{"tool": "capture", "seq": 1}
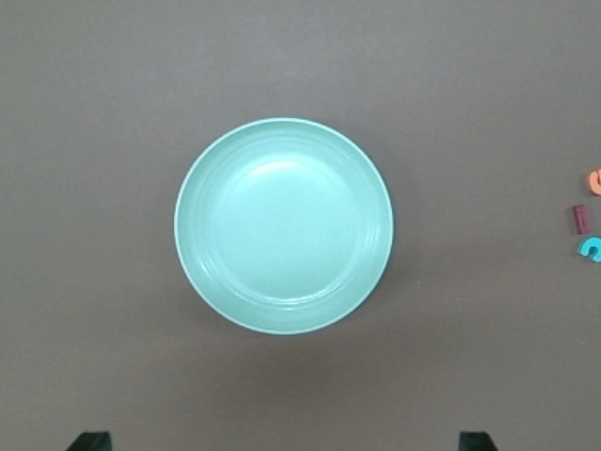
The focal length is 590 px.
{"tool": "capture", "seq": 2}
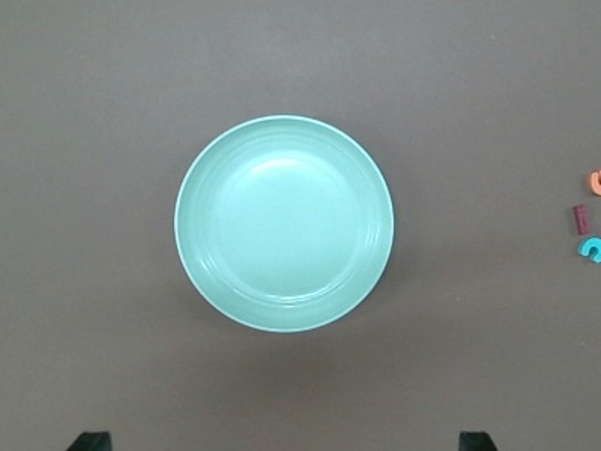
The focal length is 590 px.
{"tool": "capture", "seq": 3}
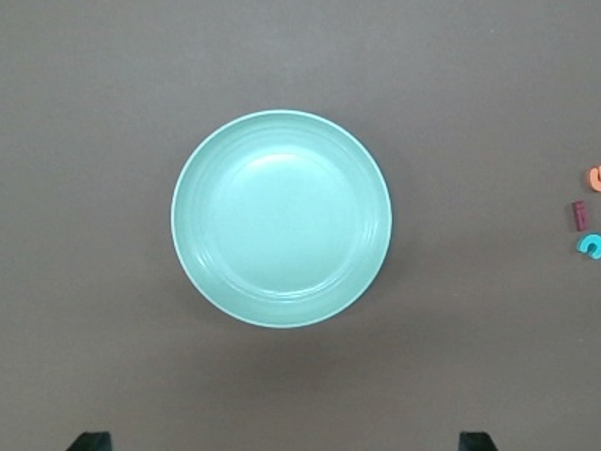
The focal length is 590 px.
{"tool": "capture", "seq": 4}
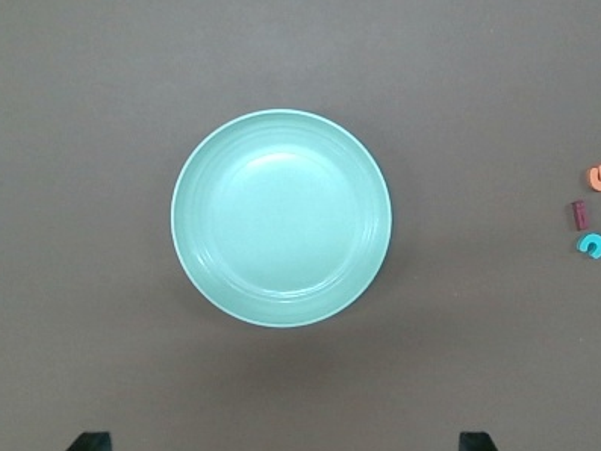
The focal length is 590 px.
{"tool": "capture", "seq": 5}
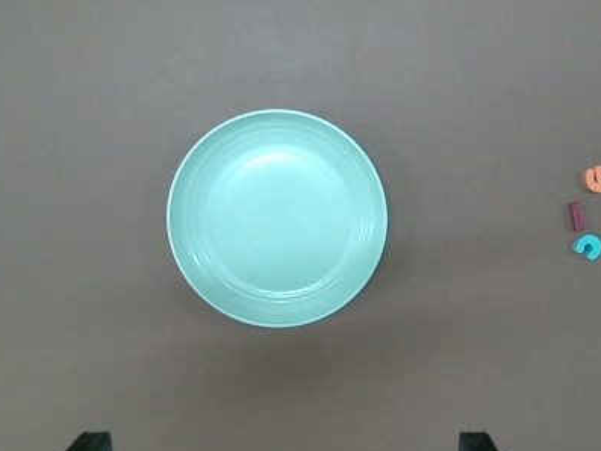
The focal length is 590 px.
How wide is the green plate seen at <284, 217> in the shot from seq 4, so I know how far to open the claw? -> 19.9 cm
